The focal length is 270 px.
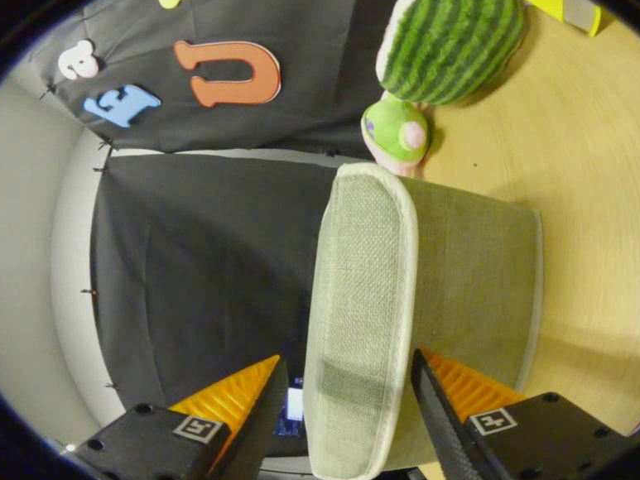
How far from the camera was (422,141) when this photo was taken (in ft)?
1.206

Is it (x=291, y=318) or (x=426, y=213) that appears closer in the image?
(x=426, y=213)

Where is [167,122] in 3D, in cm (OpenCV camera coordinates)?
(-57.0, -49.2, 76.0)

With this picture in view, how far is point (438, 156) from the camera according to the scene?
0.390m

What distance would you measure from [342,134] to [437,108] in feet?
1.379

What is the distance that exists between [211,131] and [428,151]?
748 mm

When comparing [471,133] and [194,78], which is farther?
[194,78]

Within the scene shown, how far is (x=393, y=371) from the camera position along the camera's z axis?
10.1cm

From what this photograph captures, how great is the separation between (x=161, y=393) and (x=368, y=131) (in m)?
1.352

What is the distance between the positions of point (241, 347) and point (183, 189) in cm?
77.4

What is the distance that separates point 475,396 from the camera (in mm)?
72

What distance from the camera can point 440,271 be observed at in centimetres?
13.5

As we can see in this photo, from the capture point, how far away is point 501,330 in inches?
5.70

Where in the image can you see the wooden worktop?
(603, 192)

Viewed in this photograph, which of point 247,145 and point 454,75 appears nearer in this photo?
point 454,75

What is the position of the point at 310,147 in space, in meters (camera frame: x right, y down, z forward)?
(-0.040, -0.367, 0.877)

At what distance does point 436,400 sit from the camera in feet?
0.259

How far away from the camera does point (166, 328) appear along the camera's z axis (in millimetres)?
922
